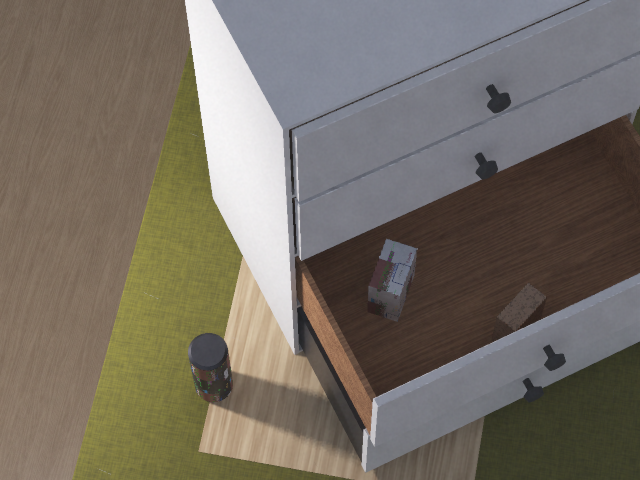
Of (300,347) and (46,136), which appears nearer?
(300,347)

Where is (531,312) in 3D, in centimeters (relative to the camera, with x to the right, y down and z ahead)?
(26.5, 9.1, 214.2)

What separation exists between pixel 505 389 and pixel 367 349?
0.207 meters

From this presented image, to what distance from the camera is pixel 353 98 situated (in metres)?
1.807

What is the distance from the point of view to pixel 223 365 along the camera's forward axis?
2.256 meters

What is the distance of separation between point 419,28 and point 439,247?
0.492m

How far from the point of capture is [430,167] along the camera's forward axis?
2.025 m

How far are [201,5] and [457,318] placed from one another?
0.567 meters

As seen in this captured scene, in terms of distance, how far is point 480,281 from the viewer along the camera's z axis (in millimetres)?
2249

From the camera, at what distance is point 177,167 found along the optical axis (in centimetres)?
251.8

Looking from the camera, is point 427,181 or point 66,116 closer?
point 427,181

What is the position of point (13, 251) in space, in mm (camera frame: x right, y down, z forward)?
(-603, 23, 3363)

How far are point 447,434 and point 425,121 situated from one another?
1.943 ft

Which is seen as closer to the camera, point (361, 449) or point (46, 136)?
point (361, 449)

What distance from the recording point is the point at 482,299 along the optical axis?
2239mm

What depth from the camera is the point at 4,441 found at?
3199 millimetres

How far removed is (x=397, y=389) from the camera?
202.7 centimetres

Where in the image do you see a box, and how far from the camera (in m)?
(520,312), 2.142 m
